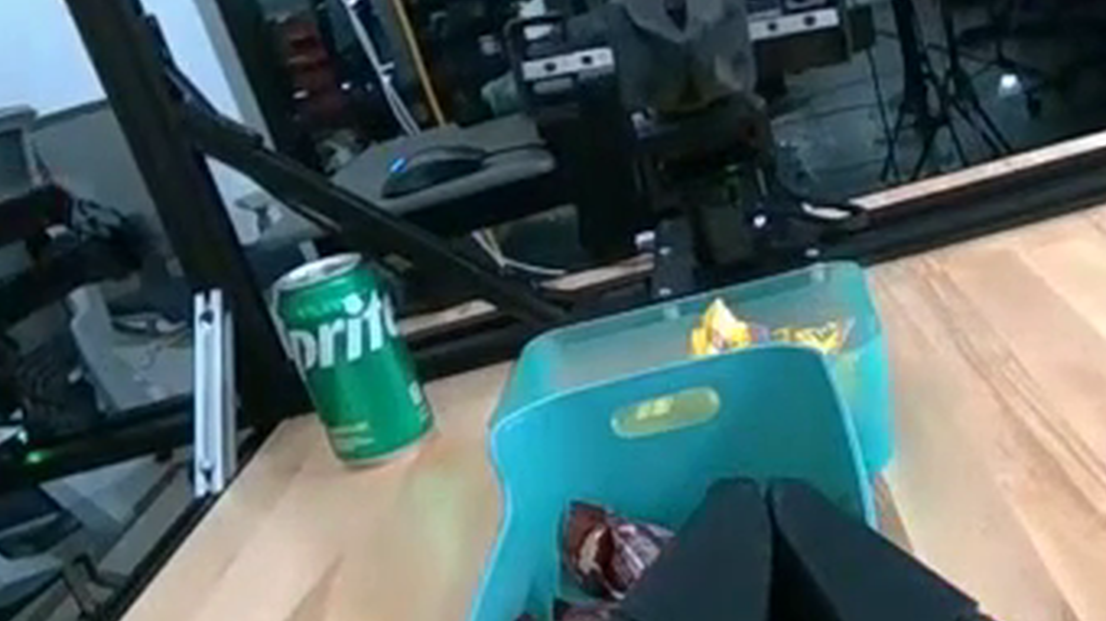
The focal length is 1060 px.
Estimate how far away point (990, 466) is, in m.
0.465
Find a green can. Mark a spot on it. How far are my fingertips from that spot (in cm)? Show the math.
Where the fingertips would meet: at (776, 520), depth ≈ 10.9 cm
Green can: at (346, 346), depth ≈ 62.4 cm
Ahead = object depth - fingertip depth = 62.4 - 10.9 = 51.5 cm
Right of the fingertips ≈ -20.4 cm
Down from the fingertips ≈ -1.5 cm
Distance = √(ahead² + right² + down²) = √(51.5² + (-20.4)² + (-1.5)²) = 55.4 cm
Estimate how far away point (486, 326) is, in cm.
81.7
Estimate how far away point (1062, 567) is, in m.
0.388
